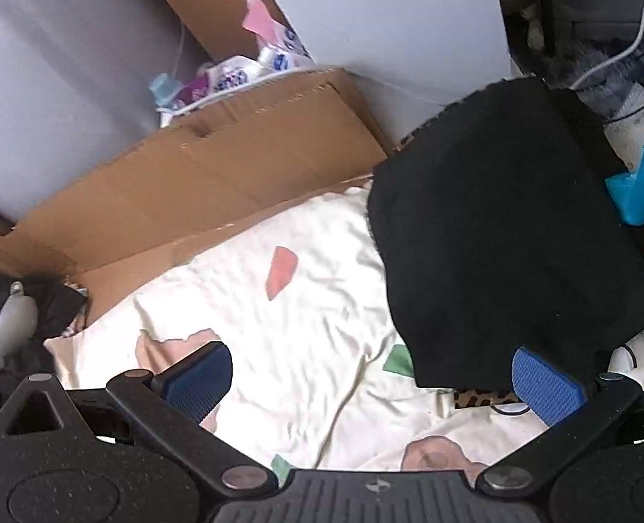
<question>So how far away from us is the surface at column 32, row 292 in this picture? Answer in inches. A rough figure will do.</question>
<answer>It's roughly 34 in from the lens.</answer>
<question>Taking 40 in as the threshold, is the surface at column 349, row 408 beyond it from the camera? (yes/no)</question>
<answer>no</answer>
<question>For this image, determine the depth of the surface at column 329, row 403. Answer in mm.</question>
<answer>About 539 mm from the camera.</answer>
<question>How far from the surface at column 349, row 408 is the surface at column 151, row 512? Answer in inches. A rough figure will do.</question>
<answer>approx 20 in</answer>
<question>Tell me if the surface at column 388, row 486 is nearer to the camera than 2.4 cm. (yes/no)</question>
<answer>no</answer>
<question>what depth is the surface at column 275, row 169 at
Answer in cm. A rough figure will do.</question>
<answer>64 cm, roughly.</answer>
